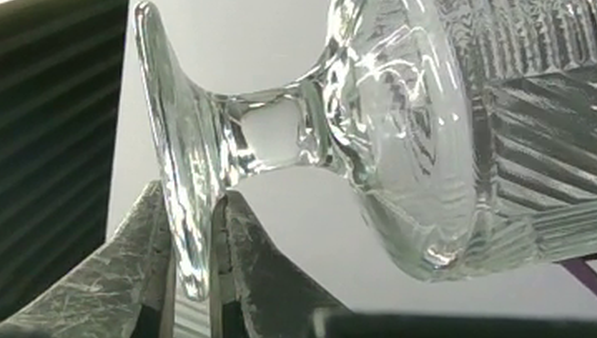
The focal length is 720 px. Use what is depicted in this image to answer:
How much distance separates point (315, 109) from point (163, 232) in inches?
1.83

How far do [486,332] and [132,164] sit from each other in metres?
0.866

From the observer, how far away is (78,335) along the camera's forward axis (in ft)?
0.231

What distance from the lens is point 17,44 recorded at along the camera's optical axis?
2513 mm

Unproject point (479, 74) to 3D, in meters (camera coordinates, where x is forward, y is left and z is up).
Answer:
(0.117, -0.028, 0.015)

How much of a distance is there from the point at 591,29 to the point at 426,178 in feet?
0.117

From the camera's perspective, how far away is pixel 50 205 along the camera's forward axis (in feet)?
10.469

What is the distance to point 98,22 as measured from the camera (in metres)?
2.870

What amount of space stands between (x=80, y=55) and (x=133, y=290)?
2.965 m

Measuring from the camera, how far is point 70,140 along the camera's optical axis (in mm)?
3099

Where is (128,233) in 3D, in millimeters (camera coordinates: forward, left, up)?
(107, 26, -10)

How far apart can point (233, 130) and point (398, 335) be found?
10.4 centimetres

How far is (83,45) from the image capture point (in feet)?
9.378

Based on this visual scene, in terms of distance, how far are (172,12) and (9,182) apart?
2366 millimetres

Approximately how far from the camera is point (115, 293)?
84 mm

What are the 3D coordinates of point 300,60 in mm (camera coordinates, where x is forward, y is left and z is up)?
(738, 0, 111)

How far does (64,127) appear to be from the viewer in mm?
3020

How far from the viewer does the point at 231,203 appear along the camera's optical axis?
124mm
